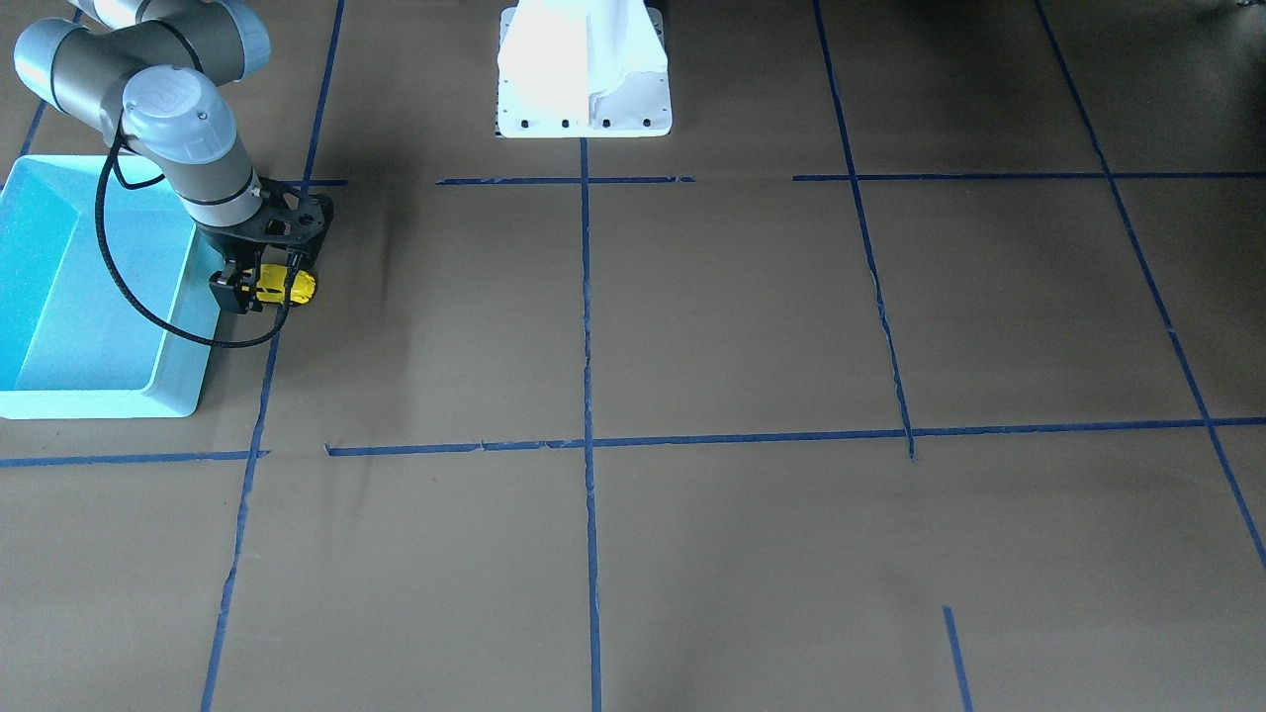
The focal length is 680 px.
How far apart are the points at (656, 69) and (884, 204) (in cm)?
40.8
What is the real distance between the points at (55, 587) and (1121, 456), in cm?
125.3
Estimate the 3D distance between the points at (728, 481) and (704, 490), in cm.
3.1
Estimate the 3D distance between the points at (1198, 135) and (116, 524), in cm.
160.7
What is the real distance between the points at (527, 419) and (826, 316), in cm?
41.9
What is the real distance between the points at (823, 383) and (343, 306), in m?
0.63
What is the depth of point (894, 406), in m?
0.87
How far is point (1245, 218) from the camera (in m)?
1.02
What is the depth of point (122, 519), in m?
0.78
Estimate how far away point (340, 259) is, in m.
0.92
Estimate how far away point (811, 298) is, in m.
0.93
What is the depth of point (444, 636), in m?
0.74
